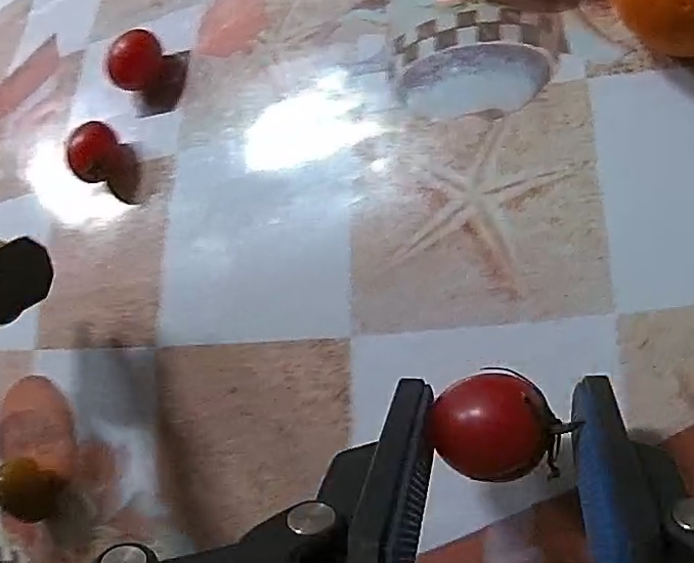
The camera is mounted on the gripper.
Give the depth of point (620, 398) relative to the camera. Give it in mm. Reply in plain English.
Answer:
Estimated at 131 millimetres.
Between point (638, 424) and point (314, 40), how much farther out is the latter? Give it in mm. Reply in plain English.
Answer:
Roughly 65 millimetres farther from the camera.
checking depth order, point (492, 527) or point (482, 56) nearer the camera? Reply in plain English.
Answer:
It looks like point (492, 527) is nearer.
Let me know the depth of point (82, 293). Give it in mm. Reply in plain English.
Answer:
Somewhere near 211 millimetres.
